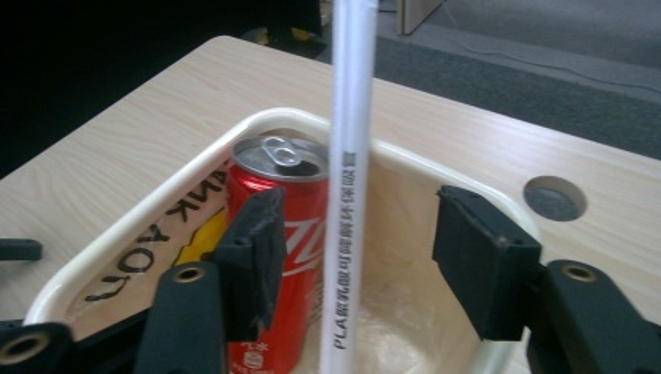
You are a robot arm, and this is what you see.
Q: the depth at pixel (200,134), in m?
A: About 0.413 m.
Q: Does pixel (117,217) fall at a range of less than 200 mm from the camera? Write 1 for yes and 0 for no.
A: 0
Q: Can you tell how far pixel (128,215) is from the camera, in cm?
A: About 15.7 cm.
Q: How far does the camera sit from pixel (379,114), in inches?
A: About 15.4 in.
